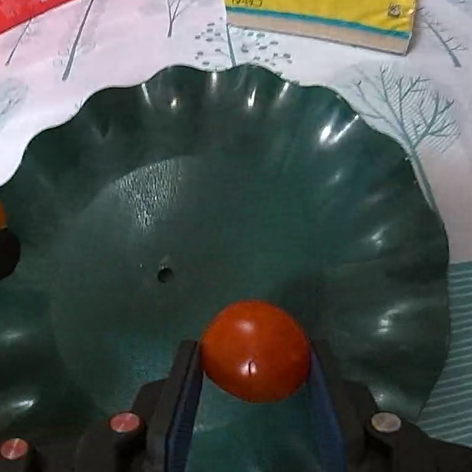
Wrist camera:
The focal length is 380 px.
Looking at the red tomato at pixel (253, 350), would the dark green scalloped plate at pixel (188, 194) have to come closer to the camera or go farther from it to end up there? Closer
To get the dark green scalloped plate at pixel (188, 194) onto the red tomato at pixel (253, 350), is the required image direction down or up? Down
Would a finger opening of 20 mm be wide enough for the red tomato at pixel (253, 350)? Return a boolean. False
